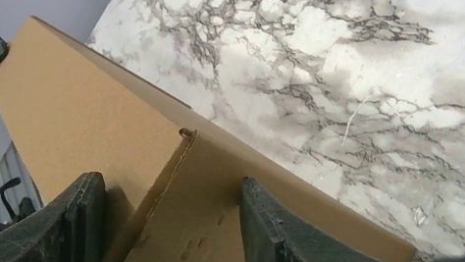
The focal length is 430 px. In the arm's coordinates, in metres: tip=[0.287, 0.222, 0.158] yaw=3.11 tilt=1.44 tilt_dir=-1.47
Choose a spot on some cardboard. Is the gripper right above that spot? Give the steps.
Cardboard: pixel (91, 121)
Where the gripper would land: (176, 185)
Offset right in the image: about -0.024 m
Offset up in the image: about 0.026 m
Image right, in the arm's axes = (cos(yaw), sin(yaw)) = (cos(3.11), sin(3.11)) = (-1.000, 0.032)
Image up, in the arm's axes = (-sin(yaw), cos(yaw)) = (-0.032, -1.000)
Move = offset right * image right + offset up * image up = -0.024 * (-1.000, 0.032) + 0.026 * (-0.032, -1.000) = (0.023, -0.027) m
New position = tip + move = (0.287, 0.222) + (0.023, -0.027) = (0.310, 0.195) m
Length of the move = sqrt(0.023^2 + (-0.027)^2) = 0.035 m
Lined up (within 0.02 m)? 0.035 >= 0.02, so no
